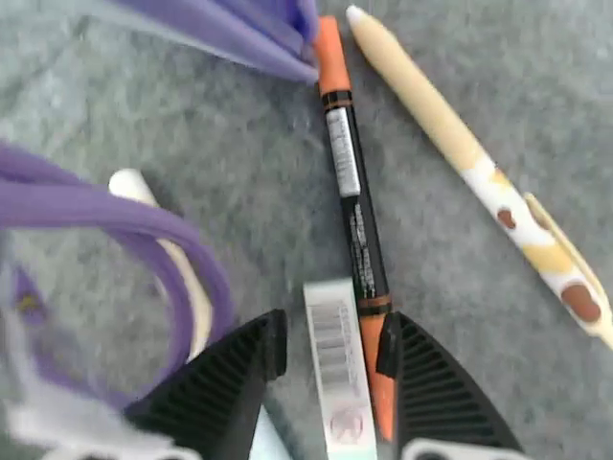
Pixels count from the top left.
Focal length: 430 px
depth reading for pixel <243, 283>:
15.1 centimetres
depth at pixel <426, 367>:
10.2 centimetres
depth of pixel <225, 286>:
15.1 centimetres
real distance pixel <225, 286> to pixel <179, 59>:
8.0 centimetres
